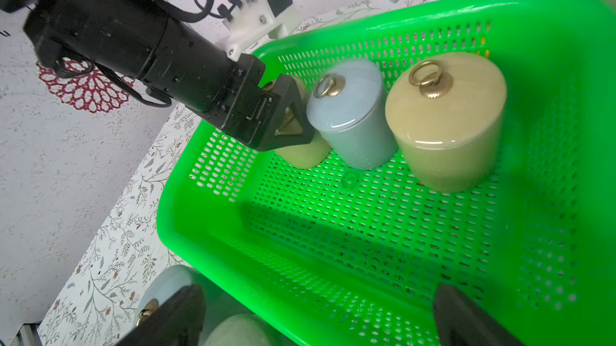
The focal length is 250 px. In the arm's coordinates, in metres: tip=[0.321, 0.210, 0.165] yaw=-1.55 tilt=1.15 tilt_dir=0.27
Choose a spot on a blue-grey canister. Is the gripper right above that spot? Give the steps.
Blue-grey canister: pixel (347, 101)
Spot straight below the gripper: (397, 324)
Offset right in the picture ≈ -0.003 m
Offset up in the picture ≈ 0.157 m
Picture right, in the arm's axes = (cos(yaw), sin(yaw)) = (cos(-1.55), sin(-1.55)) = (0.021, -1.000)
Picture up, in the arm's axes = (-sin(yaw), cos(yaw)) = (1.000, 0.021)
Move = offset right × picture right + offset up × picture up = -0.003 × (0.021, -1.000) + 0.157 × (1.000, 0.021) = (0.157, 0.006) m
Target = tip + move = (0.321, 0.210) + (0.157, 0.006) = (0.478, 0.216) m
Distance to move = √(0.157² + 0.006²) = 0.157 m
Lined up (within 0.02 m)? 0.157 ≥ 0.02, so no
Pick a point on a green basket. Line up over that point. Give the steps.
Green basket: pixel (332, 245)
Spot straight below the gripper: (397, 324)
Offset right in the picture ≈ -0.068 m
Offset up in the picture ≈ 0.072 m
Picture right, in the arm's axes = (cos(yaw), sin(yaw)) = (cos(-1.55), sin(-1.55)) = (0.021, -1.000)
Picture up, in the arm's axes = (-sin(yaw), cos(yaw)) = (1.000, 0.021)
Move = offset right × picture right + offset up × picture up = -0.068 × (0.021, -1.000) + 0.072 × (1.000, 0.021) = (0.071, 0.070) m
Target = tip + move = (0.321, 0.210) + (0.071, 0.070) = (0.392, 0.280) m
Distance to move = √(0.071² + 0.070²) = 0.100 m
Lined up already (within 0.02 m)? 0.100 ≥ 0.02, so no
